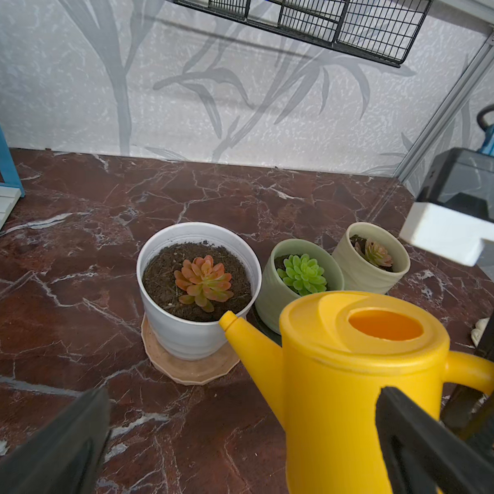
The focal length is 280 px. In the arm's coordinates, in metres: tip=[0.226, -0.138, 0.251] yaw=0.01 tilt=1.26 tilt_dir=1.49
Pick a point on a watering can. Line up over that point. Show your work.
Watering can: at (363, 342)
Going straight down, the gripper lands at: (175, 487)
Gap right in the image ~ 0.073 m
Gap up in the image ~ 0.037 m
Image right, in the arm's axes = (cos(yaw), sin(yaw)) = (cos(0.01), sin(0.01)) = (1.000, 0.010)
Image up, in the arm's axes = (-sin(yaw), cos(yaw)) = (-0.010, 1.000)
Move = gap right * image right + gap up * image up = 0.073 * (1.000, 0.010) + 0.037 * (-0.010, 1.000) = (0.073, 0.038) m
Goal = tip + move = (0.226, -0.138) + (0.073, 0.038) = (0.299, -0.100) m
Distance to move = sqrt(0.073**2 + 0.038**2) = 0.082 m
Lined up to begin with (within 0.02 m)? 0.082 >= 0.02, so no
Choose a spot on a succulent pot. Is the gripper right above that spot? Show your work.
Succulent pot: at (278, 295)
Going straight down, the gripper lands at: (175, 487)
Gap right in the image ~ 0.095 m
Gap up in the image ~ 0.169 m
Image right, in the arm's axes = (cos(yaw), sin(yaw)) = (cos(0.01), sin(0.01)) = (1.000, 0.010)
Image up, in the arm's axes = (-sin(yaw), cos(yaw)) = (-0.010, 1.000)
Move = gap right * image right + gap up * image up = 0.095 * (1.000, 0.010) + 0.169 * (-0.010, 1.000) = (0.093, 0.170) m
Goal = tip + move = (0.226, -0.138) + (0.093, 0.170) = (0.319, 0.032) m
Distance to move = sqrt(0.093**2 + 0.170**2) = 0.194 m
Lined up (within 0.02 m)? 0.194 >= 0.02, so no
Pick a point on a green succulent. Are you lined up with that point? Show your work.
Green succulent: at (303, 271)
Going straight down, the gripper lands at: (175, 487)
Gap right in the image ~ 0.126 m
Gap up in the image ~ 0.199 m
Image right, in the arm's axes = (cos(yaw), sin(yaw)) = (cos(0.01), sin(0.01)) = (1.000, 0.010)
Image up, in the arm's axes = (-sin(yaw), cos(yaw)) = (-0.010, 1.000)
Move = gap right * image right + gap up * image up = 0.126 * (1.000, 0.010) + 0.199 * (-0.010, 1.000) = (0.124, 0.200) m
Goal = tip + move = (0.226, -0.138) + (0.124, 0.200) = (0.350, 0.062) m
Distance to move = sqrt(0.124**2 + 0.200**2) = 0.235 m
Lined up (within 0.02 m)? 0.235 >= 0.02, so no
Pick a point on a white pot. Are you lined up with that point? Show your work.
White pot: at (366, 278)
Going straight down, the gripper lands at: (175, 487)
Gap right in the image ~ 0.236 m
Gap up in the image ~ 0.220 m
Image right, in the arm's axes = (cos(yaw), sin(yaw)) = (cos(0.01), sin(0.01)) = (1.000, 0.010)
Image up, in the arm's axes = (-sin(yaw), cos(yaw)) = (-0.010, 1.000)
Move = gap right * image right + gap up * image up = 0.236 * (1.000, 0.010) + 0.220 * (-0.010, 1.000) = (0.234, 0.222) m
Goal = tip + move = (0.226, -0.138) + (0.234, 0.222) = (0.460, 0.084) m
Distance to move = sqrt(0.234**2 + 0.222**2) = 0.323 m
Lined up (within 0.02 m)? 0.323 >= 0.02, so no
